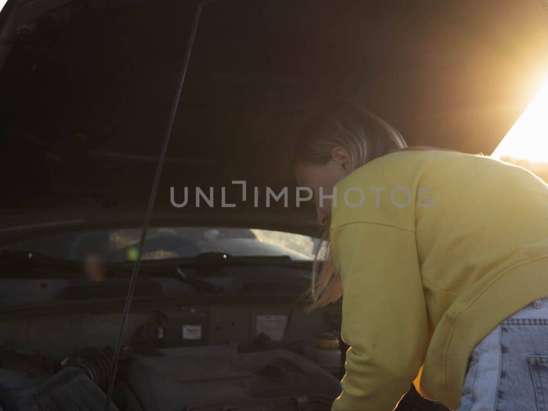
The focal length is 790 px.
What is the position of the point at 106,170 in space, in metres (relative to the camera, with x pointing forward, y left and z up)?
(2.97, 0.63, 0.13)

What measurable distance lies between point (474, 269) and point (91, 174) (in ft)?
5.67

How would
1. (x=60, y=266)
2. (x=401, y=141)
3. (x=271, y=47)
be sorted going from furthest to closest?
(x=60, y=266) → (x=271, y=47) → (x=401, y=141)

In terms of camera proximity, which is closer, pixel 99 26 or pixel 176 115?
pixel 99 26

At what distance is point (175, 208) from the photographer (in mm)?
3262

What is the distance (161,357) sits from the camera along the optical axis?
8.82 feet

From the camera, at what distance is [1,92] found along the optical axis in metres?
2.29

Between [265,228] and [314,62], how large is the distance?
1060 millimetres

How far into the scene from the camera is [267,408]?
7.75 ft

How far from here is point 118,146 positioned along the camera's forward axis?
287 centimetres

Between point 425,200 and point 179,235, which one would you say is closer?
point 425,200

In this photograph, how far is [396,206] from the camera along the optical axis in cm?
171

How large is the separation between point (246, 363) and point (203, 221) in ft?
2.69

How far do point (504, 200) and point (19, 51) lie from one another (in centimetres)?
134

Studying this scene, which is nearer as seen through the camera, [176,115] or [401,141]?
[401,141]

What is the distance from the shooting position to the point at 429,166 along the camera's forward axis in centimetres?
179

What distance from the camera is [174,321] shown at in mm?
2954

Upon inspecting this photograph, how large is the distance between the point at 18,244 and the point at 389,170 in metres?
1.71

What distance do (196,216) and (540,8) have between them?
5.59 feet

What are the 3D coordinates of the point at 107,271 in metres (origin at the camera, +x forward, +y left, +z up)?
(3.06, 0.64, -0.25)

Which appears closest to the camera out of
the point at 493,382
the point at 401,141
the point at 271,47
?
the point at 493,382

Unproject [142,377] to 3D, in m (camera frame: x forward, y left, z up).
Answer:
(2.48, 0.41, -0.54)

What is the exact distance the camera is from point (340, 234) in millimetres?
1768
